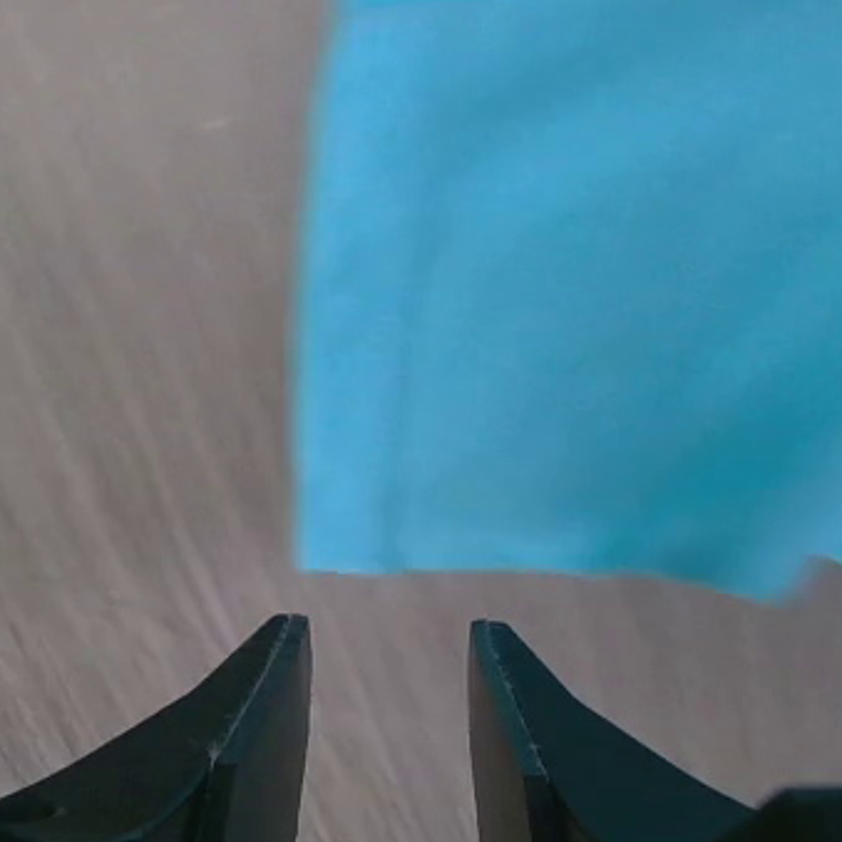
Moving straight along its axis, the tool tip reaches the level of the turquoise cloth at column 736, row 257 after 60 millimetres.
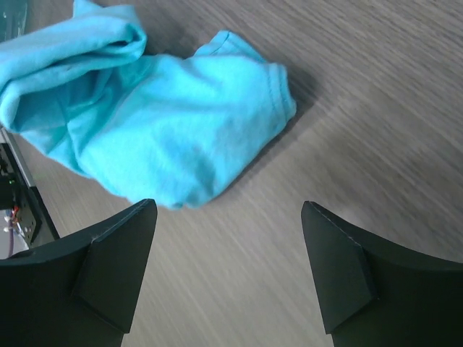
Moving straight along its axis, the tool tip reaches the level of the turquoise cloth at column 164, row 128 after 65 millimetres.
